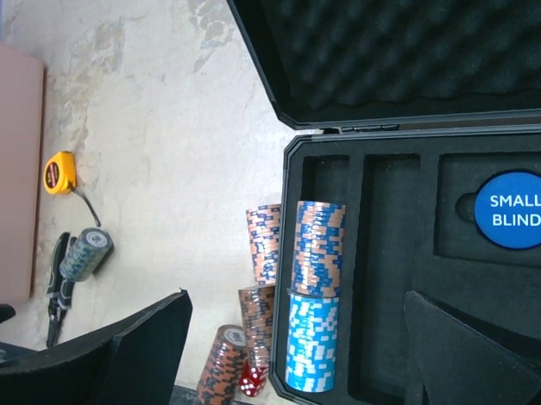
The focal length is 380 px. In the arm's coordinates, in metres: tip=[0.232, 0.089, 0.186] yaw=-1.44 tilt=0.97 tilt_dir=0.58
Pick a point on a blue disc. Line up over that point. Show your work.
Blue disc: pixel (518, 210)
Going straight down, the gripper lands at: (405, 270)
Gap right in the picture ≈ 0.074 m
Gap up in the picture ≈ 0.040 m
Picture right, in the arm's axes = (cos(yaw), sin(yaw)) = (cos(-1.44), sin(-1.44)) = (0.130, -0.991)
Picture up, in the arm's axes = (-sin(yaw), cos(yaw)) = (0.991, 0.130)
Move = gap right · picture right + gap up · picture up = 0.074 · (0.130, -0.991) + 0.040 · (0.991, 0.130) = (0.049, -0.068) m
Target = tip + move = (0.232, 0.089) + (0.049, -0.068) = (0.281, 0.021) m
Distance to move = √(0.049² + (-0.068)²) = 0.084 m
Lined up before the move (within 0.02 m)? 0.084 ≥ 0.02, so no
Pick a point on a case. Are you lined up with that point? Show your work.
Case: pixel (460, 86)
Going straight down, the gripper lands at: (405, 270)
Gap right in the picture ≈ 0.047 m
Gap up in the picture ≈ 0.119 m
Picture right, in the arm's axes = (cos(yaw), sin(yaw)) = (cos(-1.44), sin(-1.44)) = (0.130, -0.991)
Picture up, in the arm's axes = (-sin(yaw), cos(yaw)) = (0.991, 0.130)
Move = gap right · picture right + gap up · picture up = 0.047 · (0.130, -0.991) + 0.119 · (0.991, 0.130) = (0.124, -0.031) m
Target = tip + move = (0.232, 0.089) + (0.124, -0.031) = (0.356, 0.058) m
Distance to move = √(0.124² + (-0.031)²) = 0.128 m
Lined up (within 0.02 m)? 0.128 ≥ 0.02, so no
